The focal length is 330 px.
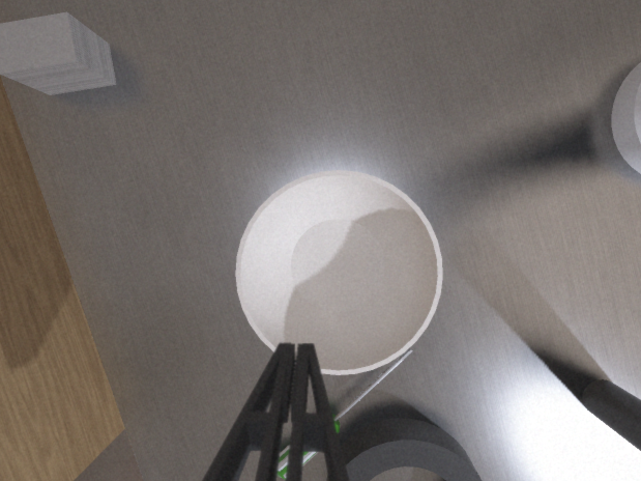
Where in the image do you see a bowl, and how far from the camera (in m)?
(340, 270), 0.235 m

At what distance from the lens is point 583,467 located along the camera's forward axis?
0.242 meters

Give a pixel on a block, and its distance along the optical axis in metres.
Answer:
(53,54), 0.199 metres

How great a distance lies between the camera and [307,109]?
231 millimetres

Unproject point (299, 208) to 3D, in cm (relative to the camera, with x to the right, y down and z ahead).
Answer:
(-1.4, -2.1, 22.1)

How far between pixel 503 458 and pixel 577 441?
0.055 m

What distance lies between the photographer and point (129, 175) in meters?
0.240

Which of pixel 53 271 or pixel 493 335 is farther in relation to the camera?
pixel 53 271

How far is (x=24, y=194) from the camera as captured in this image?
0.594m

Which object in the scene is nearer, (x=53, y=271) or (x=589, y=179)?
(x=589, y=179)

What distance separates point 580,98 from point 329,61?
0.172 m

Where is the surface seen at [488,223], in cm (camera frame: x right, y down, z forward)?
(11.8, -1.2, 23.2)

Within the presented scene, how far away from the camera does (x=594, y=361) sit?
23.6 centimetres

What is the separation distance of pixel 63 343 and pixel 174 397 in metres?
0.479

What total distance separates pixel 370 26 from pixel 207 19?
112 millimetres

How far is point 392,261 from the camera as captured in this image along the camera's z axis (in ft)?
0.751

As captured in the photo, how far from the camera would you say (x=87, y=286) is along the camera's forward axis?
248 millimetres

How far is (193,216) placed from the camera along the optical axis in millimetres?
240
